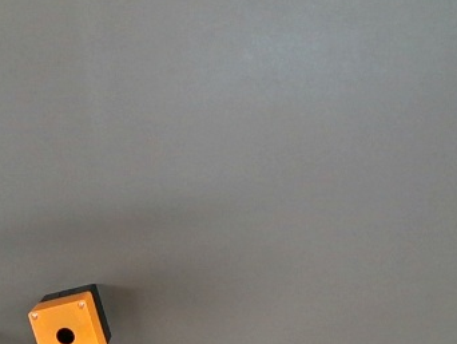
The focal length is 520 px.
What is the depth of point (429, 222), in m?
0.639
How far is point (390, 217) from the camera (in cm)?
64.0
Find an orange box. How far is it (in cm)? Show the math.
Location: (70, 319)
Edge pixels: (35, 337), (106, 319)
Size in pixels = √((106 − 35)² + (337 − 319)²) = 73 px
Actual size ≈ 8.8 cm
Depth = focal length × actual size ÷ size in pixels = 520 × 8.8 ÷ 73 = 62.7 cm
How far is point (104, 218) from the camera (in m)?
0.654
